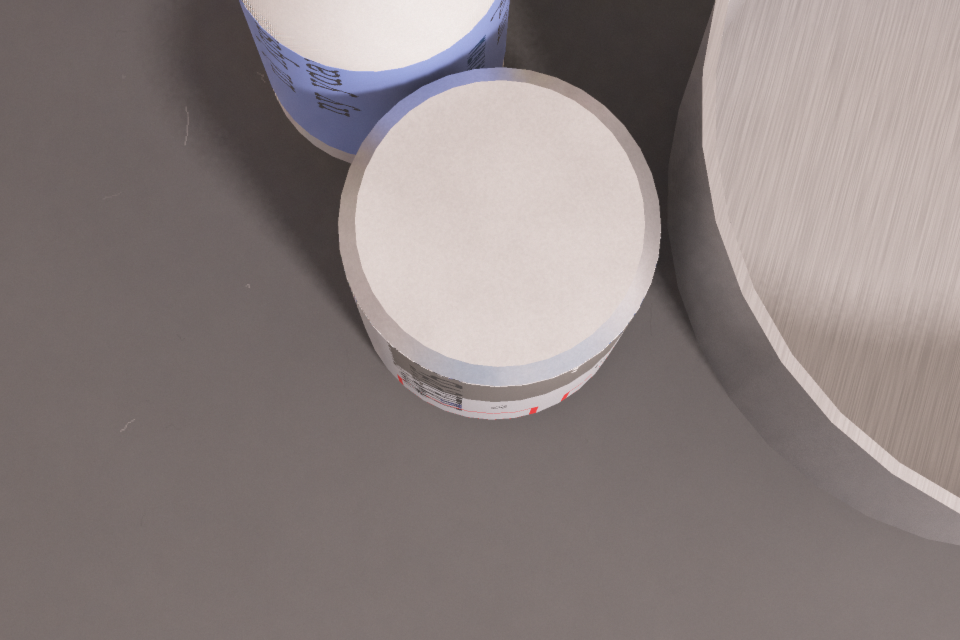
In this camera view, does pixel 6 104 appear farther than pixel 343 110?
Yes

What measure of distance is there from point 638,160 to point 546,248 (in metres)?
0.030

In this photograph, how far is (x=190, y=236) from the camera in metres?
0.602

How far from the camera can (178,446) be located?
0.595 m

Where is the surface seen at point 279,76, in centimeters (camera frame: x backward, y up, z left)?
(-53.8, 6.1, 5.0)

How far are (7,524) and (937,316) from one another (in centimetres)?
26.2

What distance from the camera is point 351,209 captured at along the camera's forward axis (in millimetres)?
493

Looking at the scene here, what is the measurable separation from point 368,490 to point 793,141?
0.153 m

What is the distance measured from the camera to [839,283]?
0.598m

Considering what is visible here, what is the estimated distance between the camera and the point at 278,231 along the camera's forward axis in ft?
1.977

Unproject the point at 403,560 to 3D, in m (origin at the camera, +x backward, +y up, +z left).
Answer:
(-0.592, -0.066, 0.021)

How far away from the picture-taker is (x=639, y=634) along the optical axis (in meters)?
0.590

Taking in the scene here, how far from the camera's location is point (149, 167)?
23.80 inches

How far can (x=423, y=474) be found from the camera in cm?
59.5

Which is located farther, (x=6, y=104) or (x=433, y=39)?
(x=6, y=104)

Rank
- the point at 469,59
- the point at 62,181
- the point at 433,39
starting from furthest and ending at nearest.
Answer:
the point at 62,181
the point at 469,59
the point at 433,39

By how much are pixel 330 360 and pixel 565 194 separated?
128 mm

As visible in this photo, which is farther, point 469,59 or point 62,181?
point 62,181

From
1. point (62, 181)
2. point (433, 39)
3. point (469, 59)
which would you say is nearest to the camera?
point (433, 39)

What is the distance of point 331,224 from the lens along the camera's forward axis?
1.979 ft

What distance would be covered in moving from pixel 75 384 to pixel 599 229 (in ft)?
0.585

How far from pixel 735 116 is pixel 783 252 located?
4.0cm

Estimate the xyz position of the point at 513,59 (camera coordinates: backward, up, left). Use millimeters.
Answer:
(-609, 73, -9)
